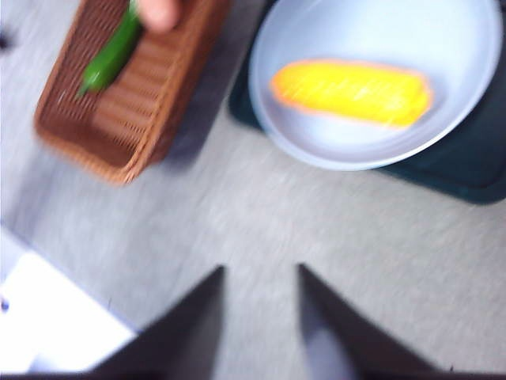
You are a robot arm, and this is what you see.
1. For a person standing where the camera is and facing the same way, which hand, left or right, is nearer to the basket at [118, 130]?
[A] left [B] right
[A]
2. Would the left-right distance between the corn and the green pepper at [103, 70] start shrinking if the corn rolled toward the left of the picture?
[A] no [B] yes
[B]
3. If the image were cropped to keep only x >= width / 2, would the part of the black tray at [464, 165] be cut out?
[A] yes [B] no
[B]
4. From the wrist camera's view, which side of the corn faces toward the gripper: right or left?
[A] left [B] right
[A]
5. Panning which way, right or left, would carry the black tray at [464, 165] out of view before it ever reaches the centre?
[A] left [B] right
[A]
